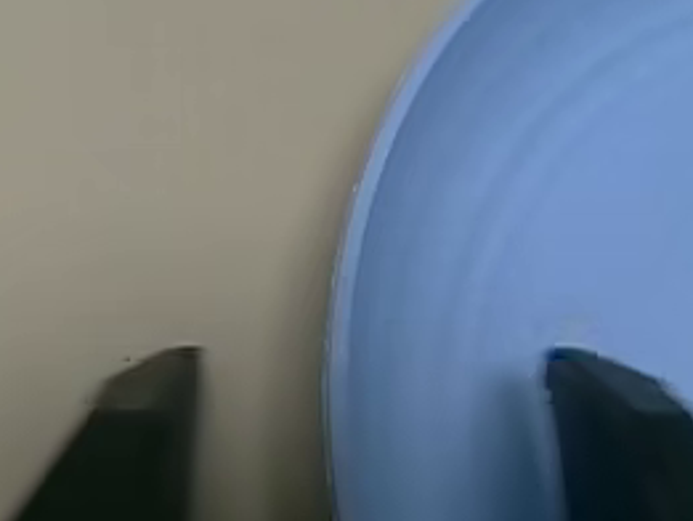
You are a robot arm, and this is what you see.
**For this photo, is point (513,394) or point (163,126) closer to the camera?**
Point (513,394)

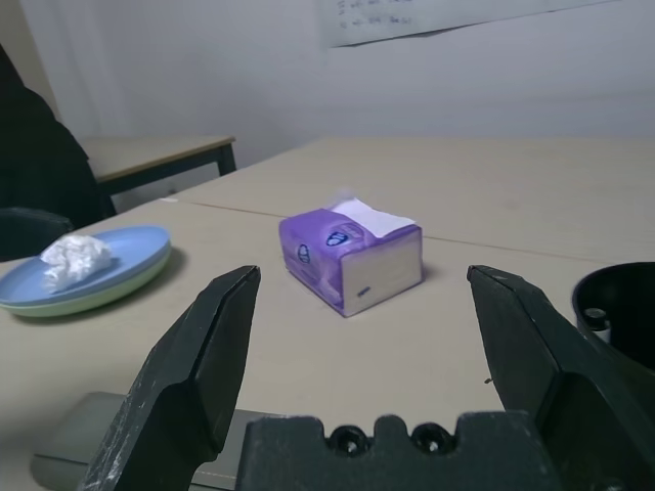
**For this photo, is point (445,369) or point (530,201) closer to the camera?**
Point (445,369)

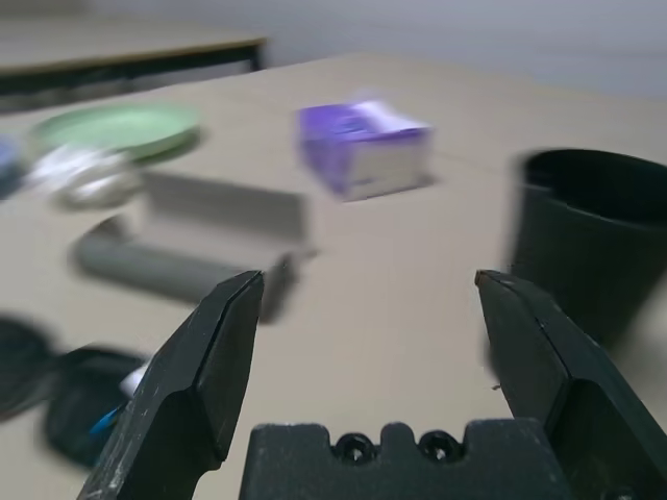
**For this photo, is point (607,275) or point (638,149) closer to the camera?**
Point (607,275)

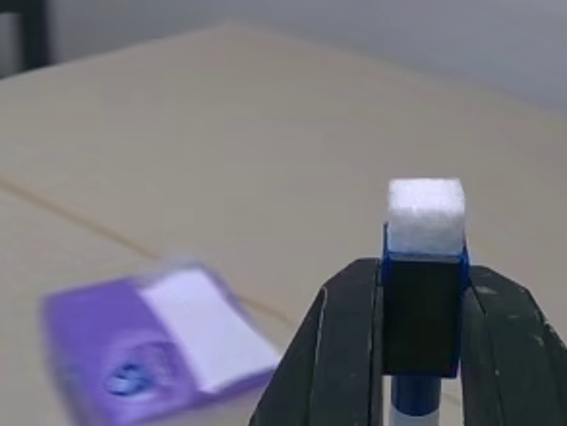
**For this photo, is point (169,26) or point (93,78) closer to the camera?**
Point (93,78)

